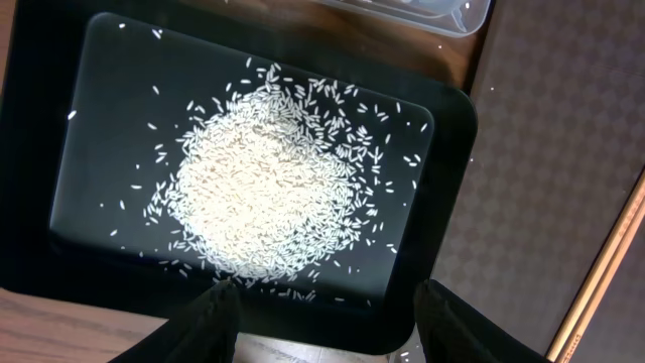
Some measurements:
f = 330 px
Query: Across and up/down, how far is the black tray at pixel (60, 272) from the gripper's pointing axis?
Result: Left: 17.3 cm and down: 7.5 cm.
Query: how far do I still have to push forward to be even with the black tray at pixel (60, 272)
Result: 9.3 cm.
